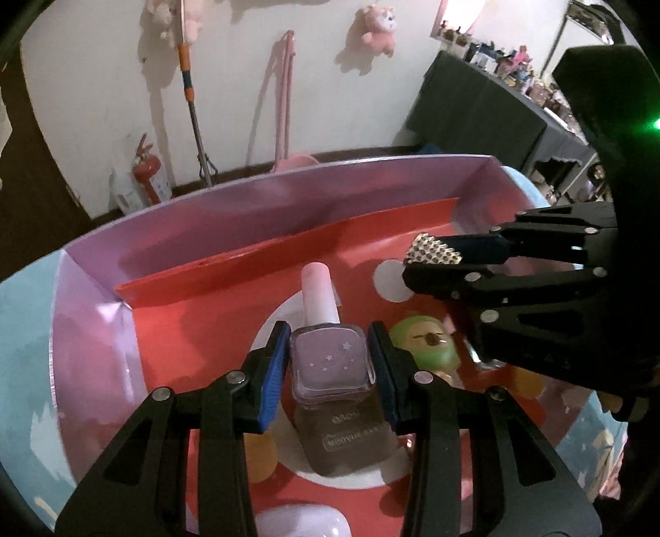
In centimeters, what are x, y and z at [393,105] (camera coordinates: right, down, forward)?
(34.7, -83.9, 113.2)

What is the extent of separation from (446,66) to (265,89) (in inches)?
34.62

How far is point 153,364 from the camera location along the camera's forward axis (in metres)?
0.121

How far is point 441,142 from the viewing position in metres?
1.116

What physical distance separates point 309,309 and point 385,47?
3.637ft

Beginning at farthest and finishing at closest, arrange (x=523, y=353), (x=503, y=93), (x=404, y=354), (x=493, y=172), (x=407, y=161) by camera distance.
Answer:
(x=503, y=93) > (x=493, y=172) > (x=407, y=161) > (x=404, y=354) > (x=523, y=353)

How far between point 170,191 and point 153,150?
0.701 ft

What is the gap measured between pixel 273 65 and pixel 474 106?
883 millimetres

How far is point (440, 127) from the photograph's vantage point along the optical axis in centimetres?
108.5

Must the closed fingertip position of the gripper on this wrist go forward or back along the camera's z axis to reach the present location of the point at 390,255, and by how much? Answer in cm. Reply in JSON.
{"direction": "forward", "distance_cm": 5.2}

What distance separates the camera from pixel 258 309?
0.495 feet

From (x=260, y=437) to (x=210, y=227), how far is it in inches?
4.42

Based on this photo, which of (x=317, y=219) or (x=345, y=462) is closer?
(x=345, y=462)

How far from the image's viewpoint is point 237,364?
0.133 meters

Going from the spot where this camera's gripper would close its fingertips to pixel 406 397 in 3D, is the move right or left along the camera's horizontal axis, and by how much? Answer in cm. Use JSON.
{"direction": "right", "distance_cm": 2.6}

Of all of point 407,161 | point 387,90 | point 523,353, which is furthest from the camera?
point 387,90

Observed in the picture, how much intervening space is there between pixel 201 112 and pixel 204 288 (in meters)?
0.993

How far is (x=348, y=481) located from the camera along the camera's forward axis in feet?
0.346

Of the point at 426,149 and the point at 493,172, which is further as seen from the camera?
the point at 426,149

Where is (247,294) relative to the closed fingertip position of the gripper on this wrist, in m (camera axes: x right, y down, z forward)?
(-0.050, -0.015, 0.023)

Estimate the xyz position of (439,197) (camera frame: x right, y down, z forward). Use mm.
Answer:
(95, -56, 197)

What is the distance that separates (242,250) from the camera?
141 mm

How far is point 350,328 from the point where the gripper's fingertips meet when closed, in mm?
22

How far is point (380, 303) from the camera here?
0.166 meters

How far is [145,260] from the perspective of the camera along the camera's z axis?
0.119 metres

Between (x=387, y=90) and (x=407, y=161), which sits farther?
(x=387, y=90)

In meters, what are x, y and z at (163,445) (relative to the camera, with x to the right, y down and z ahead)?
(-0.043, 0.048, 0.044)
